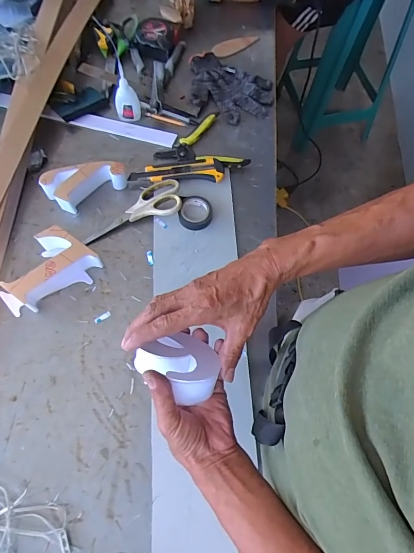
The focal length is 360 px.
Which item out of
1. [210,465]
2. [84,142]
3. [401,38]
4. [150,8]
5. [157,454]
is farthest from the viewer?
[401,38]

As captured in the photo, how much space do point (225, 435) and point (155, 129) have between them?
0.560 meters

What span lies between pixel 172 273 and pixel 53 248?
0.200 m

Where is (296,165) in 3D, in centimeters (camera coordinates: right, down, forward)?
(40.0, -49.5, 161.4)

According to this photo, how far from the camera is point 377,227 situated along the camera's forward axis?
14.33 inches

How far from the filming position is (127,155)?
67.6cm

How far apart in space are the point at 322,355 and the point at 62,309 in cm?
40.6

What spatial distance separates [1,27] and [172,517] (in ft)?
3.263

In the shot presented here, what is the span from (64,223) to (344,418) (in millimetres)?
529

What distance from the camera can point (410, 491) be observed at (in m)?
0.231

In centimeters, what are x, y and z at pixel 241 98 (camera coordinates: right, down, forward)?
(6.9, -36.1, 73.0)

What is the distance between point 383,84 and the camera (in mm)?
1544

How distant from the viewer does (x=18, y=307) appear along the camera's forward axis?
55.3 cm

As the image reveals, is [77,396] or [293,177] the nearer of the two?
[77,396]

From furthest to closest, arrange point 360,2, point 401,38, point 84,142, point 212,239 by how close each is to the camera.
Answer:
point 401,38
point 360,2
point 84,142
point 212,239

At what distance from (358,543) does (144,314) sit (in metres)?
0.261

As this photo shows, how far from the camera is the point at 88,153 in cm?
66.9

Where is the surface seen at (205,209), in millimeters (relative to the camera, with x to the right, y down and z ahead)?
(-2, -114, 617)

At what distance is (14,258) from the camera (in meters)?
0.586

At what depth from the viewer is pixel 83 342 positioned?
1.761ft

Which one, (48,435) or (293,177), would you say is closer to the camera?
(48,435)

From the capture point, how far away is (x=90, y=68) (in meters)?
0.707
